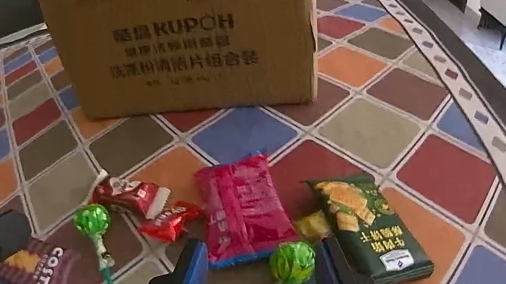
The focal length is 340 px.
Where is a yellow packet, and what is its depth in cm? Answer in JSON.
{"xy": [312, 225], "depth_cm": 19.3}
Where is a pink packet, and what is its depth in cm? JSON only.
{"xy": [244, 212], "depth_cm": 20.3}
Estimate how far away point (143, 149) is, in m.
0.283
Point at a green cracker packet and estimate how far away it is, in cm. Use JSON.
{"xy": [372, 229], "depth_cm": 18.0}
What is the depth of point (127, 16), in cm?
24.0
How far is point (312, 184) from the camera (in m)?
0.209
